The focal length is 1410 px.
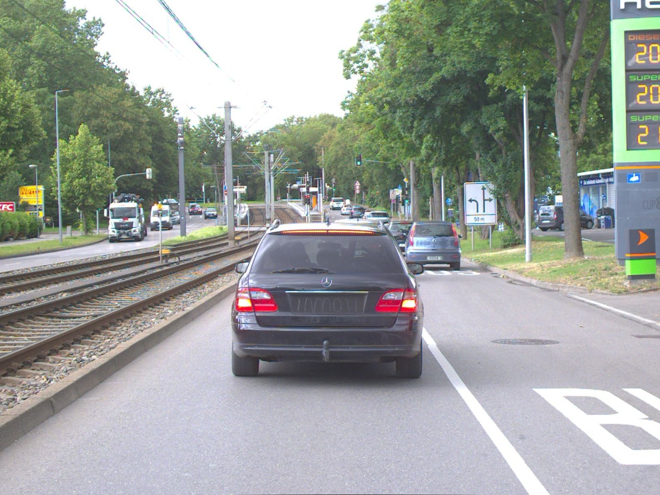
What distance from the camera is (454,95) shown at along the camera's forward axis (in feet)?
165

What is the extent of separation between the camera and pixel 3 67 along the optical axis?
211 ft

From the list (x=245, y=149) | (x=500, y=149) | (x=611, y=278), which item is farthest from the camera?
(x=245, y=149)

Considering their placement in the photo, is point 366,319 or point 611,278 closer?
point 366,319

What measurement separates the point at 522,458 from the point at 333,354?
3292mm

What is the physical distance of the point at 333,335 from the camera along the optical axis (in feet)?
39.4

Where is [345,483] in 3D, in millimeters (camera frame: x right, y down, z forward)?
(87, 1345, 8107)

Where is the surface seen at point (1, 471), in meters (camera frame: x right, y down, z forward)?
(-1.95, 1.32, 8.41)

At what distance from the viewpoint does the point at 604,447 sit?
9.46 meters

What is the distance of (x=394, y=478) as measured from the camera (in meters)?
8.27

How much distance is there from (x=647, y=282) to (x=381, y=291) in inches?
665

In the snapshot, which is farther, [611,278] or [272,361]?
[611,278]

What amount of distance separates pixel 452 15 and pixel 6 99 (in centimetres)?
3345

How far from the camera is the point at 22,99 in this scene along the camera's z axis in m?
64.0

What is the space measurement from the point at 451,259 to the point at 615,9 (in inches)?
334

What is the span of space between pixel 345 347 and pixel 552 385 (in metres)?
2.24

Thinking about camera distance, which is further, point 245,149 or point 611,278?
point 245,149

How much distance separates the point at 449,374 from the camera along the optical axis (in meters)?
13.8

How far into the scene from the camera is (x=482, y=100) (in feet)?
175

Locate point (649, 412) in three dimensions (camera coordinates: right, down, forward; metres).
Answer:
(2.53, 1.30, 11.16)

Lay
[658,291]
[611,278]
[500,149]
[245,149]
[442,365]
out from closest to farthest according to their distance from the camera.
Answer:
1. [442,365]
2. [658,291]
3. [611,278]
4. [500,149]
5. [245,149]

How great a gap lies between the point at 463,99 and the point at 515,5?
48.6 ft

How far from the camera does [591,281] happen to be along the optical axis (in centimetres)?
2930
